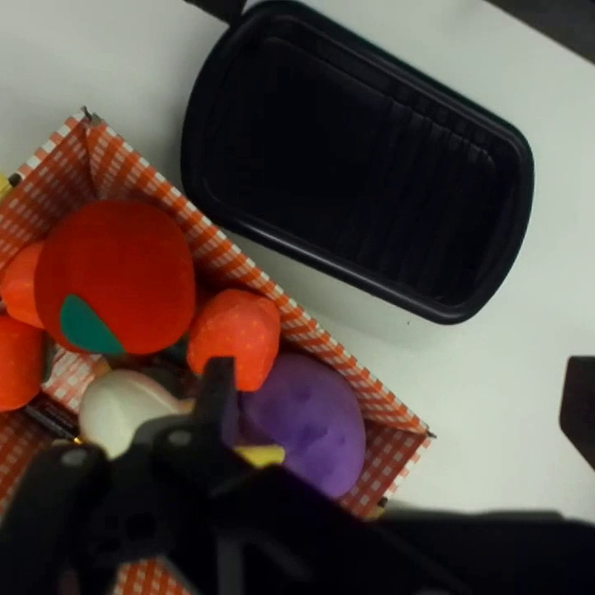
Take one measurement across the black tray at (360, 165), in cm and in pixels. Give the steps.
Physical size: about 25.6 cm
Opposite edges: (194, 83), (524, 236)
Size in pixels = sqrt((524 - 194)^2 + (236 - 83)^2) = 364 px
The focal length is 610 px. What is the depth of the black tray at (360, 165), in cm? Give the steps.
Depth = focal length * physical size / size in pixels = 610 * 25.6 / 364 = 42.9 cm
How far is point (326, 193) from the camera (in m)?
0.43
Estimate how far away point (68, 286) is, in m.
0.27
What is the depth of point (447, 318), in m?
0.42
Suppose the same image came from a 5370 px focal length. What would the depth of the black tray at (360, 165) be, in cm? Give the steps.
Depth = focal length * physical size / size in pixels = 5370 * 25.6 / 364 = 377.7 cm
